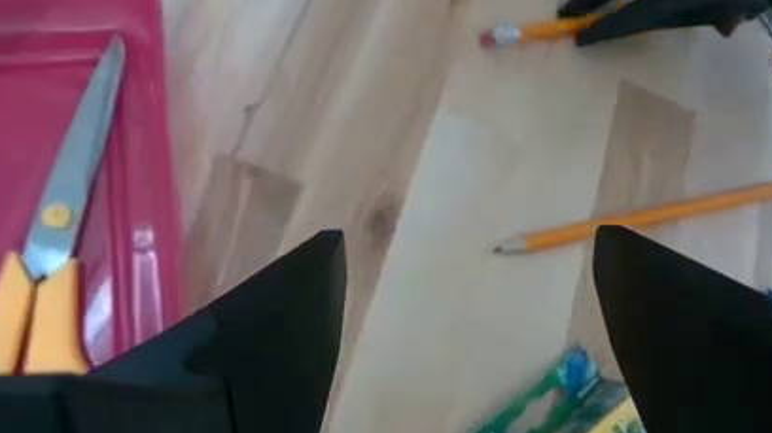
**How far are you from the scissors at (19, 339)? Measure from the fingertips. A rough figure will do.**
I estimate 7 in.

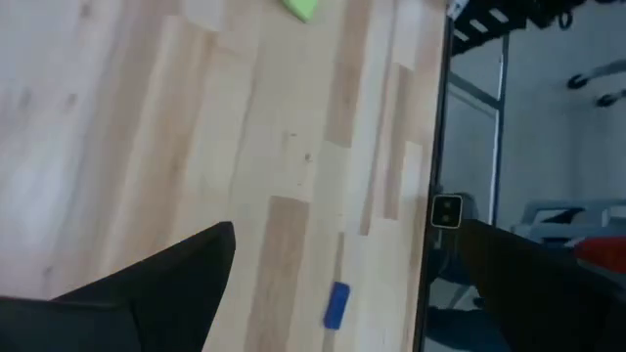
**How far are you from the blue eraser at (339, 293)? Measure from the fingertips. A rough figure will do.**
I estimate 11 in.

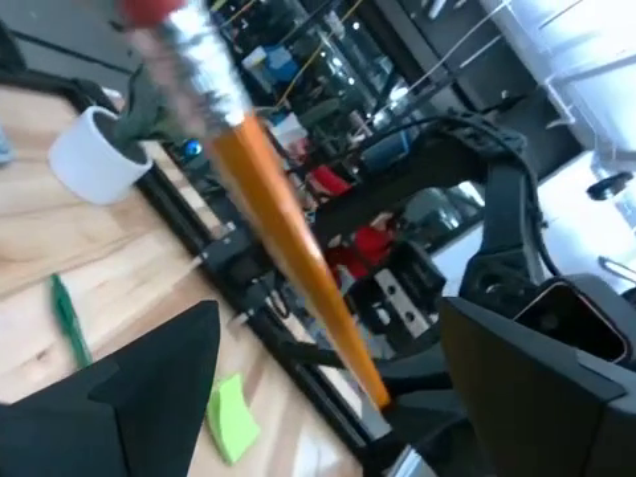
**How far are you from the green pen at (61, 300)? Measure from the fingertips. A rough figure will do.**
I estimate 14 in.

